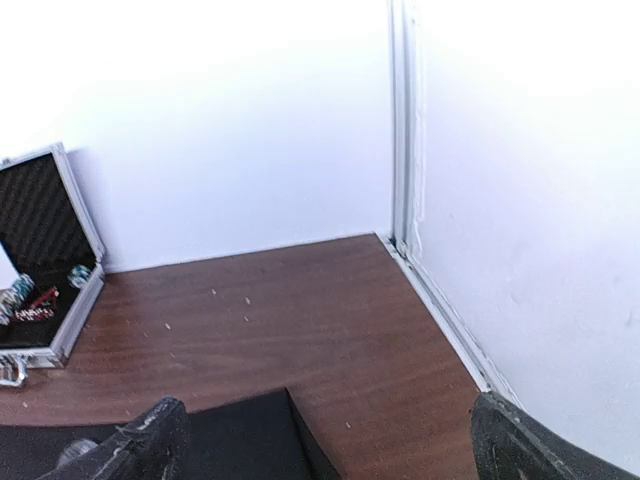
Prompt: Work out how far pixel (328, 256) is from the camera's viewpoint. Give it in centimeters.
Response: 52.2

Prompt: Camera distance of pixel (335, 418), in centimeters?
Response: 27.6

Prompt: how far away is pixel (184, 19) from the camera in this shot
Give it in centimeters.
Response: 37.4

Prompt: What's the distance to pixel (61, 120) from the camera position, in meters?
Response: 0.395

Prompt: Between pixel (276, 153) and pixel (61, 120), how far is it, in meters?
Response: 0.355

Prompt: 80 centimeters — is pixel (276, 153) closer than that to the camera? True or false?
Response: True

